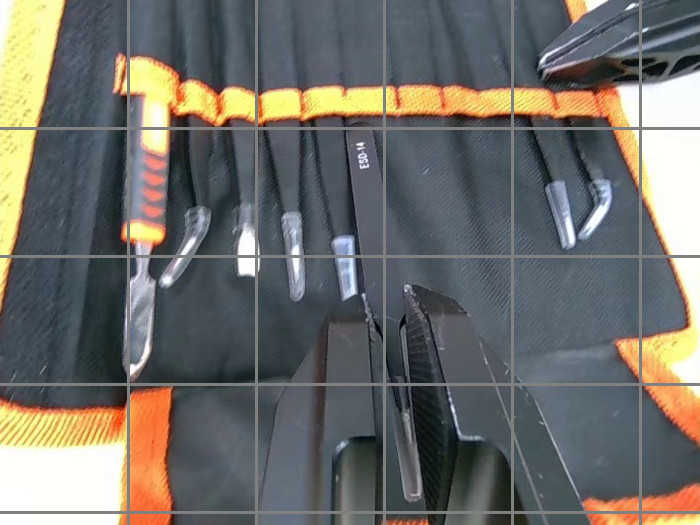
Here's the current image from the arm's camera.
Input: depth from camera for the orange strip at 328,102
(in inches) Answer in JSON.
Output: {"answer_in": 5.9}
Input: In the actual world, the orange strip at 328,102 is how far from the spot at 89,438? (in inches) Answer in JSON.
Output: {"answer_in": 4.9}
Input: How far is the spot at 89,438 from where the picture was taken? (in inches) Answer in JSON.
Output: {"answer_in": 4.3}
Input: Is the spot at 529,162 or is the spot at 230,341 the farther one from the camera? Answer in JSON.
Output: {"answer": "spot at 529,162"}
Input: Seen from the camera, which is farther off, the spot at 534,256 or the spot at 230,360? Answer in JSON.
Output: {"answer": "spot at 534,256"}
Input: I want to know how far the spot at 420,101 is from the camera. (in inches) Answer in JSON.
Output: {"answer_in": 6.1}
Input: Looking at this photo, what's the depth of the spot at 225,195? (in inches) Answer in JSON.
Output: {"answer_in": 5.4}
